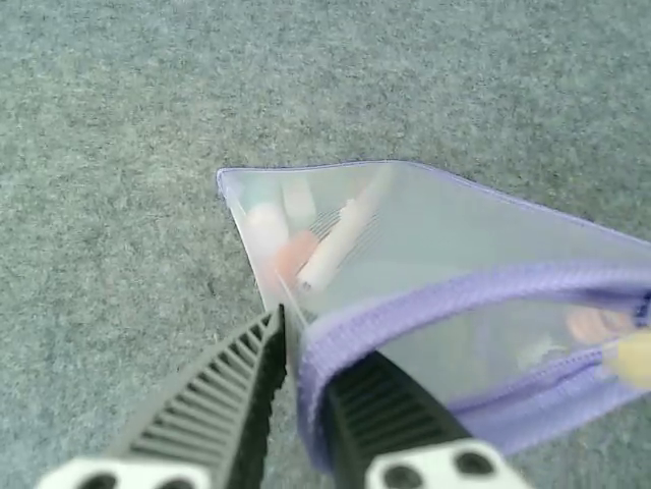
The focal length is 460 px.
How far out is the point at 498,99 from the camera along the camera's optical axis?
33.9cm

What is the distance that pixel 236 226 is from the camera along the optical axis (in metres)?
0.284

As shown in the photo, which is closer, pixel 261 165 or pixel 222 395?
pixel 222 395

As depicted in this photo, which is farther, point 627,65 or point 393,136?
point 627,65

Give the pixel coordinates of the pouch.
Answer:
[458,256]

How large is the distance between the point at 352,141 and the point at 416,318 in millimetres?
231

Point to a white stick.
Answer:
(331,250)

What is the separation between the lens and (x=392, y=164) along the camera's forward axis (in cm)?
31.1

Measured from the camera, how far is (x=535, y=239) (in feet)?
0.924

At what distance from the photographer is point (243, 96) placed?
311mm

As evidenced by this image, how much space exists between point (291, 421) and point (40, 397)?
0.438 feet

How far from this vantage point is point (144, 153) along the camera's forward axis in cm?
28.9

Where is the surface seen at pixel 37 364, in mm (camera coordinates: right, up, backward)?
(-154, -64, -247)

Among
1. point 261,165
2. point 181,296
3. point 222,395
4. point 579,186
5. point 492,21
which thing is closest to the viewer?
point 222,395

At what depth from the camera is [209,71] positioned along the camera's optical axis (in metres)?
0.312

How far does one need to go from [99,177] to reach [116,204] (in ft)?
0.067

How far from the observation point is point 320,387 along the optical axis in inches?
3.92

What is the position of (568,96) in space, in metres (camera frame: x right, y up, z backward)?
(0.185, 0.112, -0.349)

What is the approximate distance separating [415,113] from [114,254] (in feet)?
0.718
